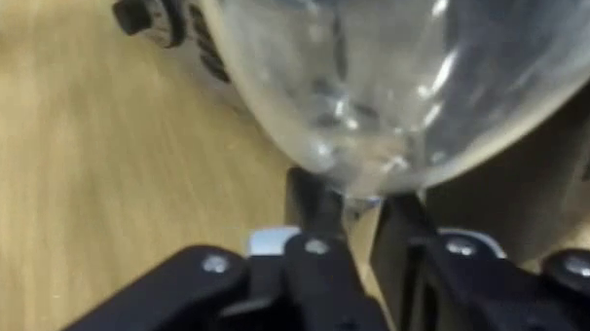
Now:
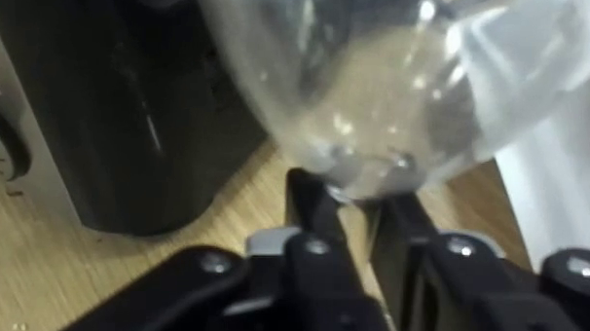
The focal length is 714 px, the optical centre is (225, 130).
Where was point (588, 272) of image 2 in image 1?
on the gripper
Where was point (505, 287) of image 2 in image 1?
on the gripper
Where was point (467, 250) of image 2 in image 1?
on the gripper
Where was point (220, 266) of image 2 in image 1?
on the gripper
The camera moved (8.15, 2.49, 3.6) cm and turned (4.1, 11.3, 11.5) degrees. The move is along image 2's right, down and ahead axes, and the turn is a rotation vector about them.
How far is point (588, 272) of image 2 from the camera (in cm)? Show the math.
In image 1: it moves with the camera, so can't triangulate
Depth: about 11.8 cm
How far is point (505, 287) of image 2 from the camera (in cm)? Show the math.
In image 1: it moves with the camera, so can't triangulate
Depth: about 11.4 cm
